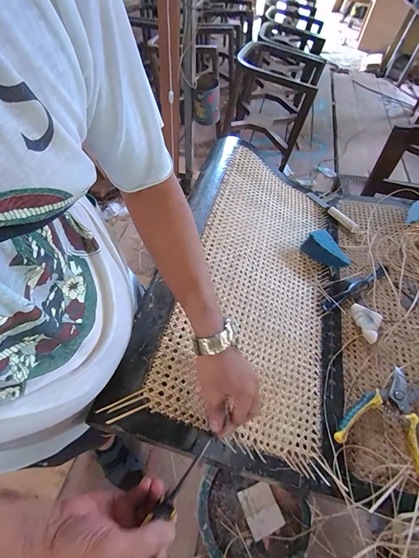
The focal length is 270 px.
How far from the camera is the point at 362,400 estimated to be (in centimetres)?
47.8

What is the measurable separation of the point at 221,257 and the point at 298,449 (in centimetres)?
35.7

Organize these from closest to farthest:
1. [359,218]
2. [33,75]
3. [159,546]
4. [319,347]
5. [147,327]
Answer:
[33,75] → [159,546] → [147,327] → [319,347] → [359,218]

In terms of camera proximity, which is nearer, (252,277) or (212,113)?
(252,277)

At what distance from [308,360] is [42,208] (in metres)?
0.498

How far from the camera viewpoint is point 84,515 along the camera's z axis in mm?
286

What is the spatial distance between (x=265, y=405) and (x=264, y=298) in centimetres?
19.7

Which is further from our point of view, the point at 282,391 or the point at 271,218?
the point at 271,218

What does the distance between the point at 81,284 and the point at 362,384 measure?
51.0 cm

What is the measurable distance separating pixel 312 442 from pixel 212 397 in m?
0.215

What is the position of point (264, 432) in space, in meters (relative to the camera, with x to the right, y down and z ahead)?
(0.089, 0.248, 0.442)

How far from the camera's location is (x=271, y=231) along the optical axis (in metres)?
0.661

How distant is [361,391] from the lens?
19.60 inches

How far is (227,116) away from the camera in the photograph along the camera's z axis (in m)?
2.498

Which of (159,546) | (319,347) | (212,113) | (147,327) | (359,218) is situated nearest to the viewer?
(159,546)

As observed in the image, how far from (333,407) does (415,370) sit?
180 millimetres

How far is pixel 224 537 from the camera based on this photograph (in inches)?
27.82

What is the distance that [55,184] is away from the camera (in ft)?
0.613

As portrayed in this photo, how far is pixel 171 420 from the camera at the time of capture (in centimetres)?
37.1

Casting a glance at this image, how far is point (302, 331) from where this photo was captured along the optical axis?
554 millimetres

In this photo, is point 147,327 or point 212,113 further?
point 212,113

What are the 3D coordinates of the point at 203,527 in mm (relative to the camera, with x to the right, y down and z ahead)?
(-15, 637, 702)

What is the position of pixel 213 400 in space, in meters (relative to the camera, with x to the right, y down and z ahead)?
(0.005, 0.166, 0.374)
